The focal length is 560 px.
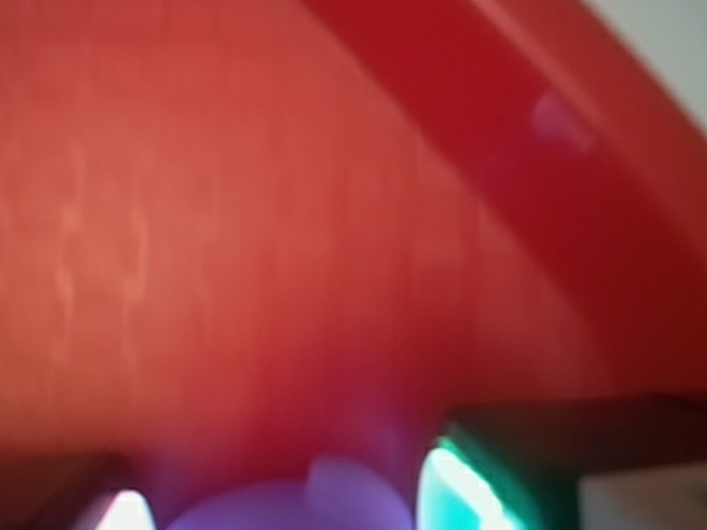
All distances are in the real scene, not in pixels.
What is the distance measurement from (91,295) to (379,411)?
0.041 metres

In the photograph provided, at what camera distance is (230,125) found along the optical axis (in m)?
0.074

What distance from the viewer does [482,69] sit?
0.220 feet

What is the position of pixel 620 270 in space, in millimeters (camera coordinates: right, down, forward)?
(33, 1, 73)

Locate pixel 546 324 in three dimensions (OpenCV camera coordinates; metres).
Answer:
(0.027, 0.008, 0.080)

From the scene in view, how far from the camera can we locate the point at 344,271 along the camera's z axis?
0.249 ft

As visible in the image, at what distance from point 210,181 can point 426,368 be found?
1.51 inches

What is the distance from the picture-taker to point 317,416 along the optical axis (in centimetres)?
7.2

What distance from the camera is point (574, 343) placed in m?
0.081

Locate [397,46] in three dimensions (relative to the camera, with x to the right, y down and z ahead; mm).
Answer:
(6, -28, 73)

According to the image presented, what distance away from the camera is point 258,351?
0.073m

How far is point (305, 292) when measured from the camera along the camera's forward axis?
7.5 centimetres

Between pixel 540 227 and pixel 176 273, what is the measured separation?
4.8 cm

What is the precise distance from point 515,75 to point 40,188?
0.060 m

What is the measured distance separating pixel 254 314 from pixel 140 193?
22 millimetres

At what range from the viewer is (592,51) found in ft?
0.205

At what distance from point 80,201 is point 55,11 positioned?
0.085 ft

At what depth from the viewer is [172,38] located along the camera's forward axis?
0.241ft
